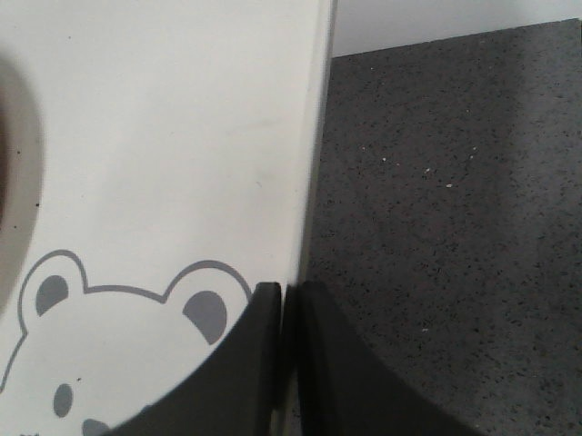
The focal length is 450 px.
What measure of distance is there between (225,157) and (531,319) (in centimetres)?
18.1

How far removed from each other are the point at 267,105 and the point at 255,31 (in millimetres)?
30

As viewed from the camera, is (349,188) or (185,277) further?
(349,188)

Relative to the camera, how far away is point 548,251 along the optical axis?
25.2cm

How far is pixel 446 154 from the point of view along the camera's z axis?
0.320m

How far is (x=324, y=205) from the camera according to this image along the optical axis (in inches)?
13.11

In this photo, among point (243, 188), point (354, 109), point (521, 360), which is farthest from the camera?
point (354, 109)

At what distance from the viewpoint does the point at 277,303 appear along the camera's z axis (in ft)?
0.331

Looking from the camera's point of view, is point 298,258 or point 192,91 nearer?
point 298,258

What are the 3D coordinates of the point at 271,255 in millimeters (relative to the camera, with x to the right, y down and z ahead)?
(-7, 18, 152)

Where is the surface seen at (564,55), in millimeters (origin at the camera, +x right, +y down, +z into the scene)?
(196, -106, 329)

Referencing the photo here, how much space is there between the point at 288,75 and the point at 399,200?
0.572ft

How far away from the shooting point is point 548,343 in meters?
0.225

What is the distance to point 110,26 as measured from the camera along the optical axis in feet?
0.616

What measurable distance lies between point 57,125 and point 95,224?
0.049 m

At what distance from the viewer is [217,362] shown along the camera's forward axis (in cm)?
7.8

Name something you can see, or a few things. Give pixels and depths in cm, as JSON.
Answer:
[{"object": "cream-white tray", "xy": [165, 163], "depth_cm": 16.9}]

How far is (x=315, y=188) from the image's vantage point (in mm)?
147
